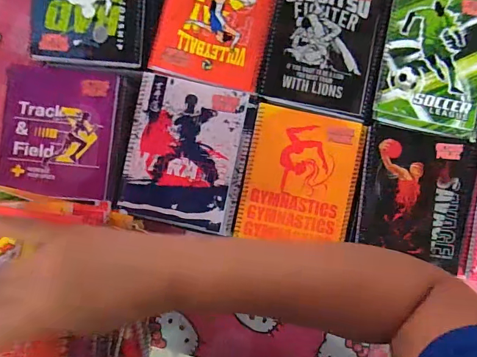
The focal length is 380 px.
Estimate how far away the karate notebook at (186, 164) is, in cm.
53.0
